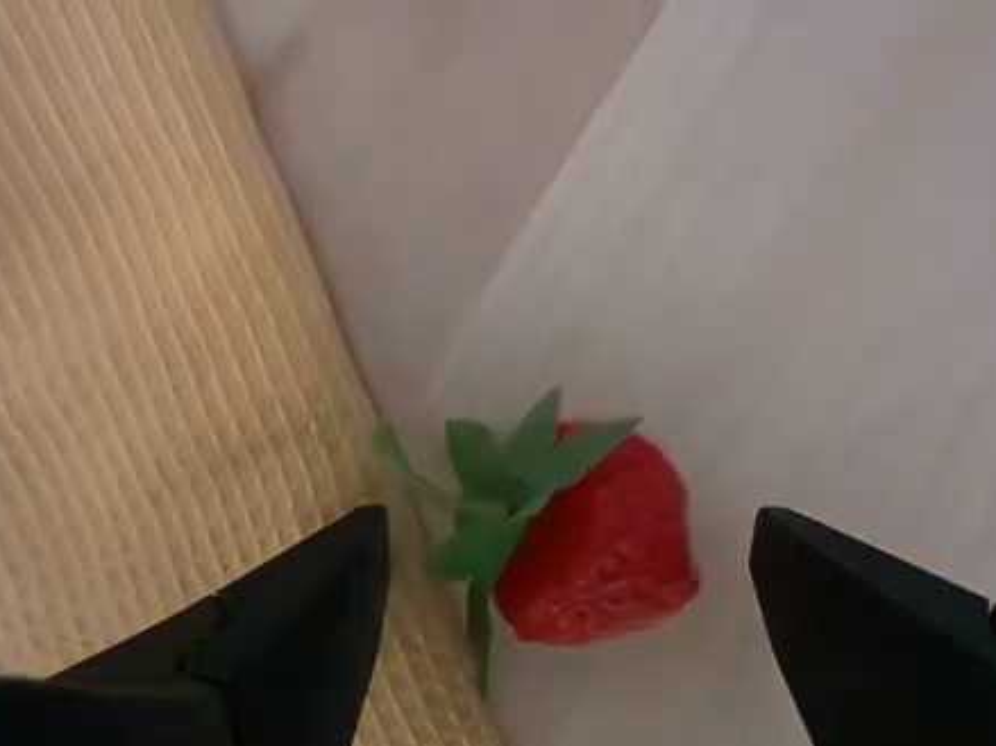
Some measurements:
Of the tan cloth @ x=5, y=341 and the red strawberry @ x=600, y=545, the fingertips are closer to the red strawberry.
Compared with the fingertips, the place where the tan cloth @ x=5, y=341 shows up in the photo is higher.
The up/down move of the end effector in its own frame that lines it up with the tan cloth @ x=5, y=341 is 2.8 cm up.
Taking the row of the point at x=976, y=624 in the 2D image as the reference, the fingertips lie above it.
